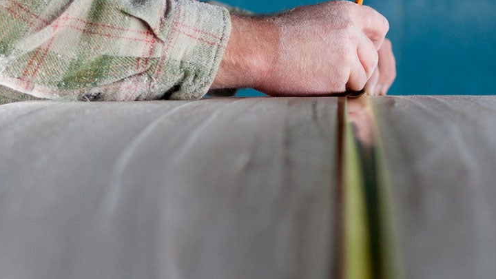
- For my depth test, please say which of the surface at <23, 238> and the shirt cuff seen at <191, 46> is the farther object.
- the shirt cuff seen at <191, 46>
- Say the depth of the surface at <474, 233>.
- ~10.1 inches
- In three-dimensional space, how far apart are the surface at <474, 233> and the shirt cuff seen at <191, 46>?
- ~14.6 inches
